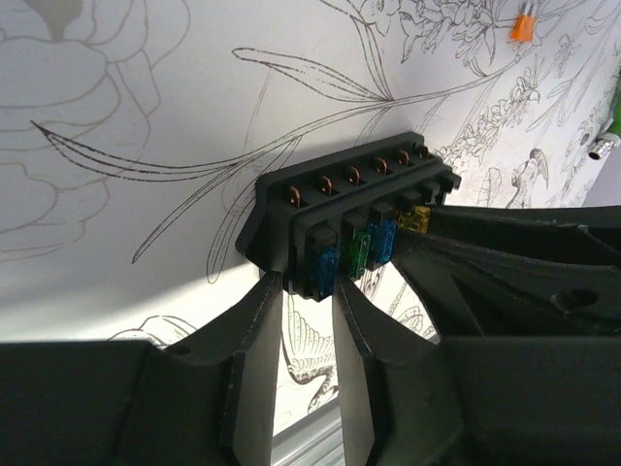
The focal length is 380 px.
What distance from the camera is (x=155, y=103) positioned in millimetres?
105

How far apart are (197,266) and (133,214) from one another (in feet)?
0.110

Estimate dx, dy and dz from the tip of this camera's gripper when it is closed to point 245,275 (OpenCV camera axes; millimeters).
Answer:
(-21, -1, 10)

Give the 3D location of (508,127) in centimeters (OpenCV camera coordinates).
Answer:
(13.9, -7.5, 26.6)

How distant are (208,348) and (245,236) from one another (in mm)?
73

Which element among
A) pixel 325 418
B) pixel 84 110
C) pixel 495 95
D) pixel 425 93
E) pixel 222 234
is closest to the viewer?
pixel 84 110

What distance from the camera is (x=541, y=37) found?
9.34 inches

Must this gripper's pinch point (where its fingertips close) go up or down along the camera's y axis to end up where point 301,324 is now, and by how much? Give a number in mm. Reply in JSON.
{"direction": "down", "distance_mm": 31}

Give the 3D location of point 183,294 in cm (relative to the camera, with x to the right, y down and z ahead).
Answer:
(-4.8, 2.3, 14.3)

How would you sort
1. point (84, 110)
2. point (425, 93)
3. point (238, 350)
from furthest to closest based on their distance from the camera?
point (425, 93), point (84, 110), point (238, 350)

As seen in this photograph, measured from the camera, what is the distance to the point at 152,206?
0.388 feet

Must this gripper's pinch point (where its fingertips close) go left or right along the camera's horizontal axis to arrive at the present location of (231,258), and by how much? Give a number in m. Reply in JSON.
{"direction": "left", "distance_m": 0.025}

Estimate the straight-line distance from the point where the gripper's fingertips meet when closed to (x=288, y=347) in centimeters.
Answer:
7.2

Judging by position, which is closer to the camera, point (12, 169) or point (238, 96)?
point (12, 169)

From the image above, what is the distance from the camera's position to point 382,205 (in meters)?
0.148

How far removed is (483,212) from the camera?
15.0 centimetres

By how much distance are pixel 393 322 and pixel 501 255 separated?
0.173ft

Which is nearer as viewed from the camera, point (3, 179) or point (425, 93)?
point (3, 179)

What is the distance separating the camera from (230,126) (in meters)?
0.123

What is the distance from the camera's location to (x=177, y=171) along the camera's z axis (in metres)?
0.118

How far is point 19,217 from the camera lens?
0.315ft

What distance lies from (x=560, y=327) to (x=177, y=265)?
4.70 inches

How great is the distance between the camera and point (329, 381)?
10.29 inches

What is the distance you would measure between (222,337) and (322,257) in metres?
0.057

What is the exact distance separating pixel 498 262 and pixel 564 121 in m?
0.298

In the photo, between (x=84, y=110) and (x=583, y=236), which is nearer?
(x=84, y=110)

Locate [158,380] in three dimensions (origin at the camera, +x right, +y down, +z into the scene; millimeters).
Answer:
(-15, 14, 37)
